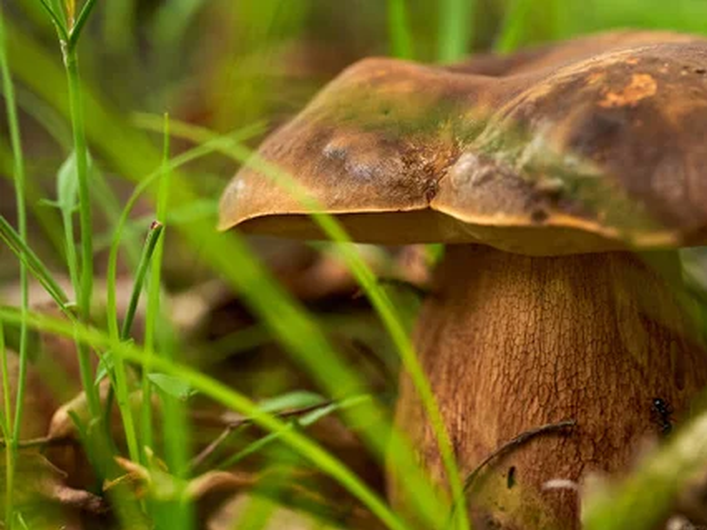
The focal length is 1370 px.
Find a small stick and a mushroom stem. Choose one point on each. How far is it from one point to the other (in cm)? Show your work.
Small stick: at (515, 447), depth ≈ 25.3 cm
Mushroom stem: at (548, 377), depth ≈ 25.5 cm
Difference in the image plane ≈ 1.4 cm
Depth difference = 25.5 − 25.3 = 0.2 cm
Total distance = √(difference in the image plane² + depth difference²) = √(1.4² + 0.2²) = 1.4 cm
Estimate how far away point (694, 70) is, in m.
0.219
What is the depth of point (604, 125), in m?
0.211
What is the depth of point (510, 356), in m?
0.260
